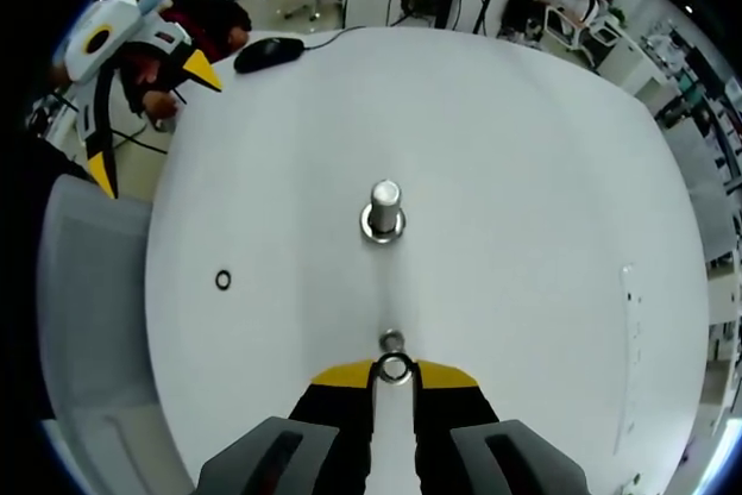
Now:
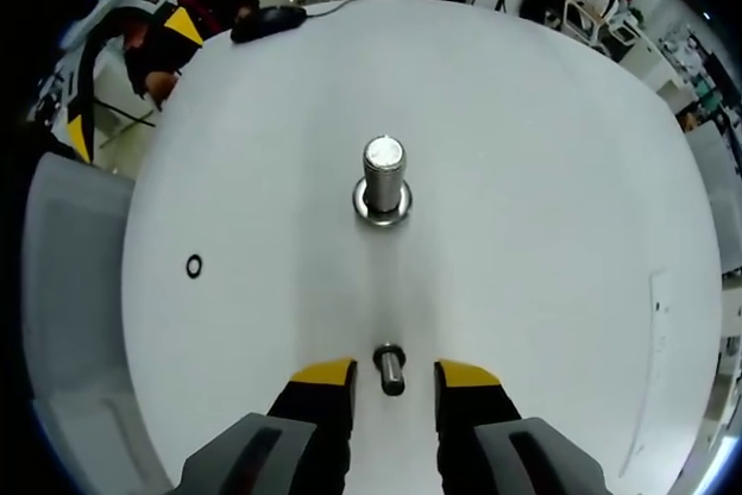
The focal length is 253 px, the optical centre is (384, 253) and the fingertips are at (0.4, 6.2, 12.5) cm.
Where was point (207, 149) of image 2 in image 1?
[225, 176]
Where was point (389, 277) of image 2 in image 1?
[390, 285]
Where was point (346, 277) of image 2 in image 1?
[356, 287]
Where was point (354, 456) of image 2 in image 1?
[374, 459]
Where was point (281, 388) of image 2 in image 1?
[302, 391]
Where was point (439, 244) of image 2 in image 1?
[428, 255]
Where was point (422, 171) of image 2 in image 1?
[412, 189]
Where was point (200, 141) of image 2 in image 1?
[216, 169]
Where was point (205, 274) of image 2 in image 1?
[233, 287]
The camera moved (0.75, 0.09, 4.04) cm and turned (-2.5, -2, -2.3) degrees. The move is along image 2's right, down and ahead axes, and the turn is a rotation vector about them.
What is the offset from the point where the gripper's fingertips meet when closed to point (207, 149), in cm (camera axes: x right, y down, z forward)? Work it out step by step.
In image 1: (225, 176)
Lens distortion: too large to triangulate
Estimated depth ≈ 17.4 cm
Right of the camera ≈ -16.0 cm
Down from the camera ≈ -9.4 cm
From the fingertips = (right, down, depth) − fingertips = (-16.0, -9.4, 17.4) − (0.4, 6.2, 12.5) = (-16.4, -15.6, 4.9) cm
Between the fingers? no
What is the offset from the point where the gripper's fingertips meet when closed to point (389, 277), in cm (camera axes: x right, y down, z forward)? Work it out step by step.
In image 1: (390, 285)
Lens distortion: small
Corrected for the turn = (390, 285) rotated by (2.5, 2, 2.3) degrees = (398, 274)
Parallax in x = 398 − 389 = 9 px, too small to triangulate
Estimated depth ≈ 15.7 cm
Right of the camera = (x − centre x) × depth / focal length = (389 − 384) × 15.7 / 253 = 0.3 cm
Down from the camera = (y − centre y) × depth / focal length = (277 − 253) × 15.7 / 253 = 1.5 cm
From the fingertips = (right, down, depth) − fingertips = (0.3, 1.5, 15.7) − (0.4, 6.2, 12.5) = (-0.1, -4.7, 3.2) cm
Between the fingers? no
